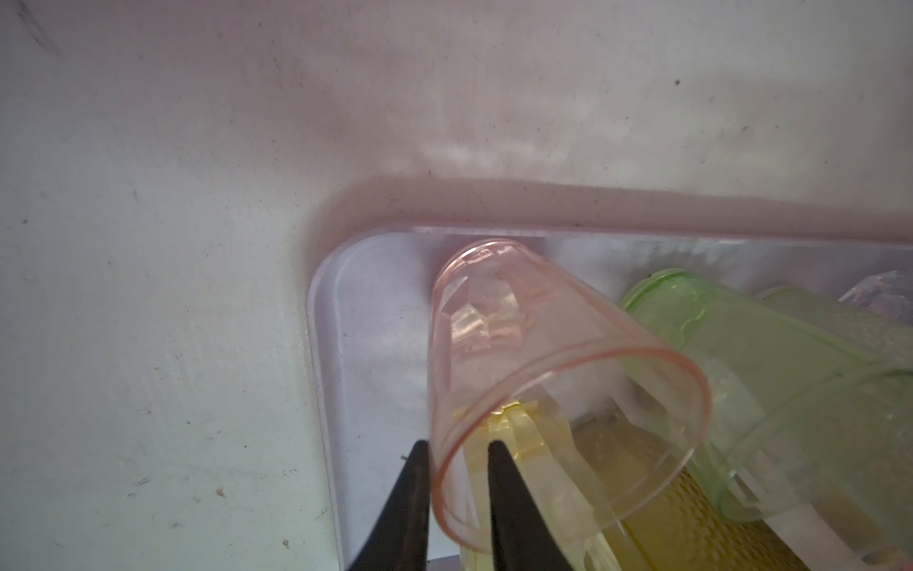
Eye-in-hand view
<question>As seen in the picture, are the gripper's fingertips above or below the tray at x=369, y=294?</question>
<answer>below</answer>
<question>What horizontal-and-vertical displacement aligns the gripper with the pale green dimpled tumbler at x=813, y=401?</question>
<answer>right by 0.108m; up by 0.014m</answer>
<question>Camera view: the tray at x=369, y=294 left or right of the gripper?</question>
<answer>left</answer>
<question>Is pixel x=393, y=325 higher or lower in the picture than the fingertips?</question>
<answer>higher</answer>
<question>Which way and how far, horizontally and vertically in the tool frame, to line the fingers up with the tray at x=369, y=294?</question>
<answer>left by 0.037m; up by 0.023m</answer>
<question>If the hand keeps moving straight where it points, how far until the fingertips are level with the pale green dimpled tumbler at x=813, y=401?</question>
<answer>0.009m</answer>
